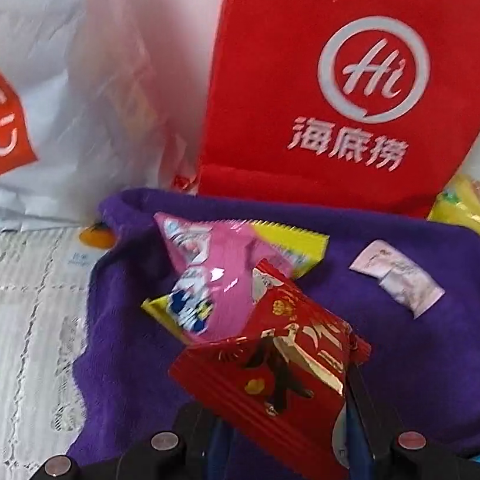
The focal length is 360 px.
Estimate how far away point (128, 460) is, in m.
0.066
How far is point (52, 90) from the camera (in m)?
0.155
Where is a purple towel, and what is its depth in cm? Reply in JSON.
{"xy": [470, 375], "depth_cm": 24.7}
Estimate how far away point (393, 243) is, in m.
0.317
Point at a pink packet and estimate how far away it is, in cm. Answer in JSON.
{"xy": [215, 256], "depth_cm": 17.8}
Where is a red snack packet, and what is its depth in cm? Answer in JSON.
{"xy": [274, 381], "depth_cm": 8.8}
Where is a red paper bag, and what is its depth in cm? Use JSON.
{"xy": [366, 49], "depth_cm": 20.9}
